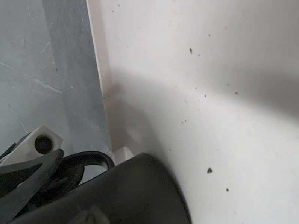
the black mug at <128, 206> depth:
18.0 cm.
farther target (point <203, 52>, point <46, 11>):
Point <46, 11>.
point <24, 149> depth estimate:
30.6 cm.
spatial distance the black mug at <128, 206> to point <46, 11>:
45.1 cm.
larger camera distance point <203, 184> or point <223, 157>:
Point <203, 184>.
